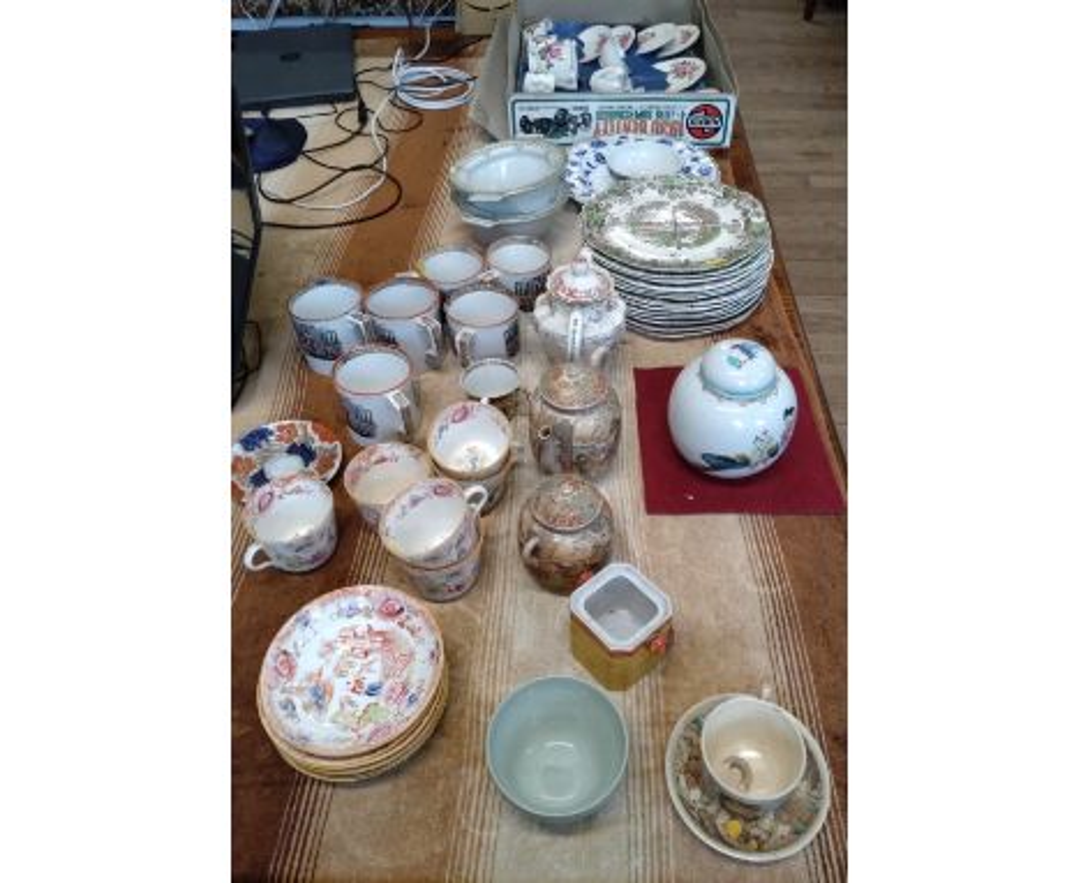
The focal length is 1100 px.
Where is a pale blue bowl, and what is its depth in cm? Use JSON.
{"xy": [557, 750], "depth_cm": 88.7}
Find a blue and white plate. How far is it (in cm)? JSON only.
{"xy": [601, 179], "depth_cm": 141.9}
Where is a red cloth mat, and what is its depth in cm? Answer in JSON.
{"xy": [731, 495], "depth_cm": 105.5}
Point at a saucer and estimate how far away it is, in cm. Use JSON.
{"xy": [733, 814], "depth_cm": 82.6}
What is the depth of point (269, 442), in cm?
111.3
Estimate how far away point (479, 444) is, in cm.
106.3
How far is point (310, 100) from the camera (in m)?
1.661
